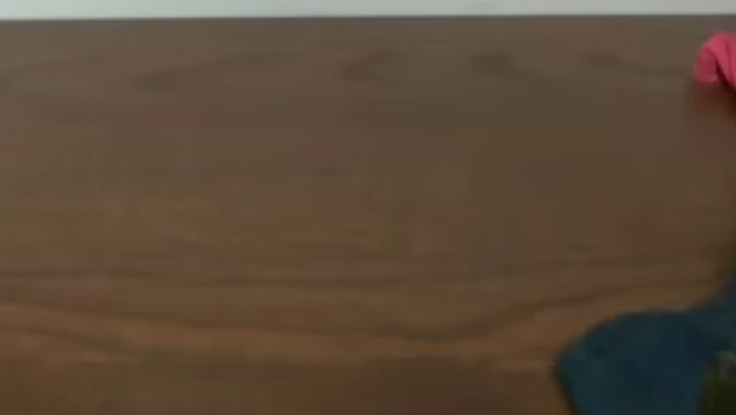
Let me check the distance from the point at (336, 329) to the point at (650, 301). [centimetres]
Roughly 13.5 centimetres

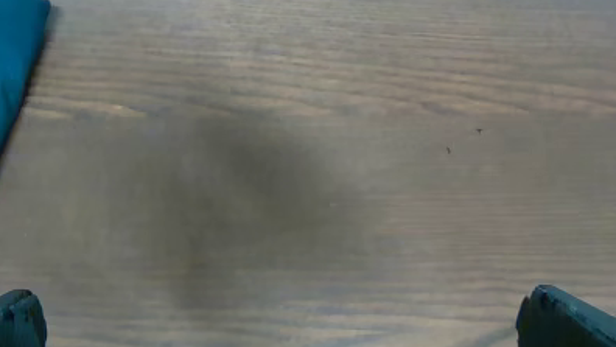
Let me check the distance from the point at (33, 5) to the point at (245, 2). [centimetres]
Roughly 18.9 centimetres

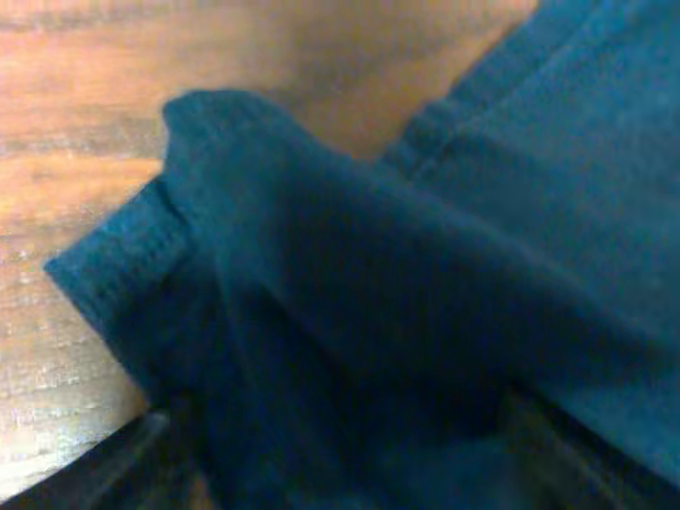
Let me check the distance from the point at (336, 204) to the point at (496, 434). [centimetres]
Roughly 6.3 centimetres

